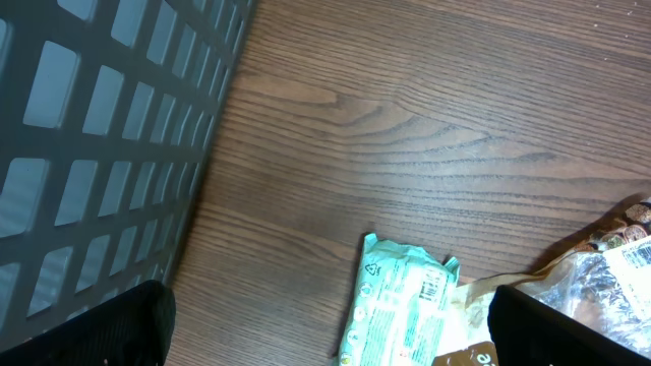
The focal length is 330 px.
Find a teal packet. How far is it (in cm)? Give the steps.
Position in the image: (405, 285)
Endpoints: (354, 299), (443, 322)
Size in pixels = √((443 - 354)² + (322 - 299)²) = 92 px
True size ≈ 7.0 cm
Depth = focal length × true size / size in pixels = 330 × 7.0 / 92 = 25.1 cm
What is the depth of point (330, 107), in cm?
28.2
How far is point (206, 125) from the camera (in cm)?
26.2
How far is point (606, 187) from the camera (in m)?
0.267
